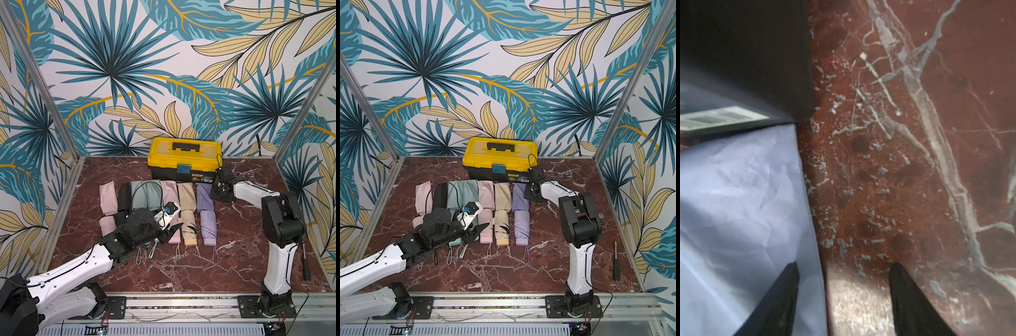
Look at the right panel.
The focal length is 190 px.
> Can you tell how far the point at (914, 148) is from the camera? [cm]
Maybe 9.8 centimeters.
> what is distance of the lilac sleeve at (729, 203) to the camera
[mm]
That's 87 millimeters.
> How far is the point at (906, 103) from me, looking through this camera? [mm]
98 millimeters or so.
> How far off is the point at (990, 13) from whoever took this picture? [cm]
About 9.1 centimeters.
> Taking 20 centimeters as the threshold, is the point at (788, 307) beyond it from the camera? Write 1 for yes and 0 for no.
0
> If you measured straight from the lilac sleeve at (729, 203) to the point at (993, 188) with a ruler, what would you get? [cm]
Around 12.6 centimeters.
